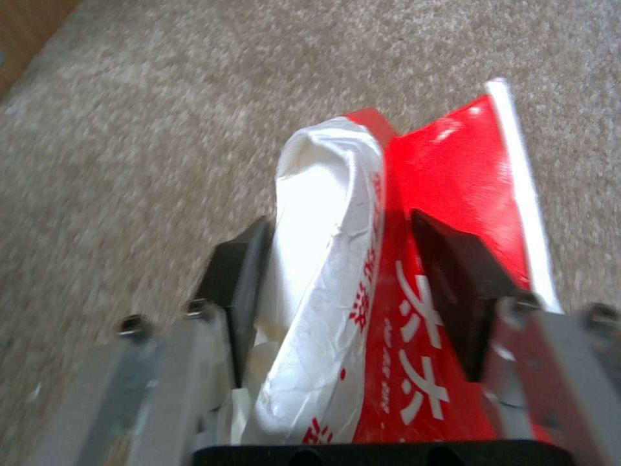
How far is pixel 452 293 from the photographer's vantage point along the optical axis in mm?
96

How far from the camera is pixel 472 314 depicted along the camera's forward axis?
0.280 ft

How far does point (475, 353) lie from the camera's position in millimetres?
87
